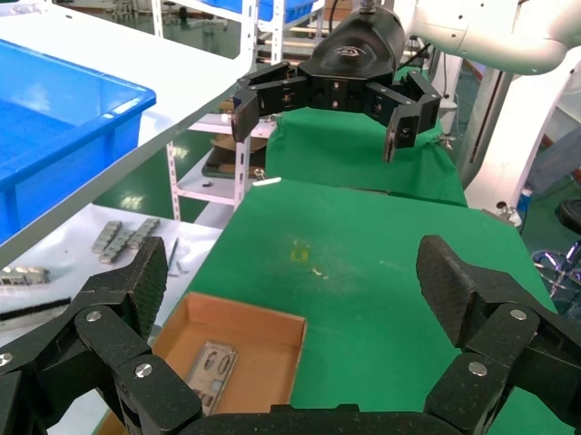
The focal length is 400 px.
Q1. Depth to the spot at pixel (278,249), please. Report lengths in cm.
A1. 76.8

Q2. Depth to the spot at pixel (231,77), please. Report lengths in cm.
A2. 70.6

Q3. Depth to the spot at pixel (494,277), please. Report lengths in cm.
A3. 13.0

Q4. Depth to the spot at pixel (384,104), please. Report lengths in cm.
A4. 29.7

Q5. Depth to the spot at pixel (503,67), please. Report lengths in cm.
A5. 56.3

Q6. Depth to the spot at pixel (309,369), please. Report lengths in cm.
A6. 54.7

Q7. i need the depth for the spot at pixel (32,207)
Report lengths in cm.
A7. 30.4

